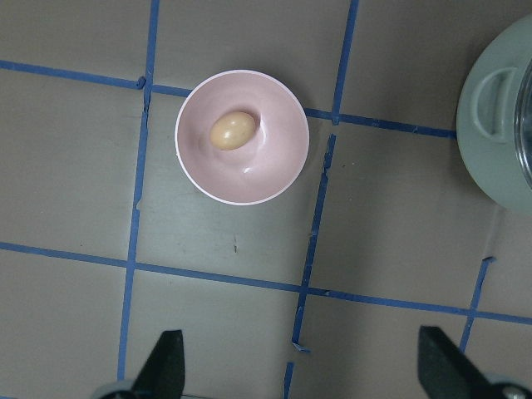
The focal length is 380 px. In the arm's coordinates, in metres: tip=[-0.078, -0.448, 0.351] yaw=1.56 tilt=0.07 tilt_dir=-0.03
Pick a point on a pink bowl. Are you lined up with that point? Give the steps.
Pink bowl: at (248, 174)
Going straight down, the gripper lands at: (278, 196)
Error right in the picture ≈ -0.038 m
Error up in the picture ≈ 0.031 m
Picture right, in the arm's axes = (cos(yaw), sin(yaw)) = (cos(1.56), sin(1.56)) = (0.011, 1.000)
Picture up, in the arm's axes = (-sin(yaw), cos(yaw)) = (-1.000, 0.011)
Move = error right * picture right + error up * picture up = -0.038 * (0.011, 1.000) + 0.031 * (-1.000, 0.011) = (-0.031, -0.038) m
Goal = tip + move = (-0.078, -0.448) + (-0.031, -0.038) = (-0.109, -0.486) m
Distance to move = sqrt((-0.031)^2 + (-0.038)^2) = 0.049 m
Lined up (within 0.02 m)? 0.049 >= 0.02, so no
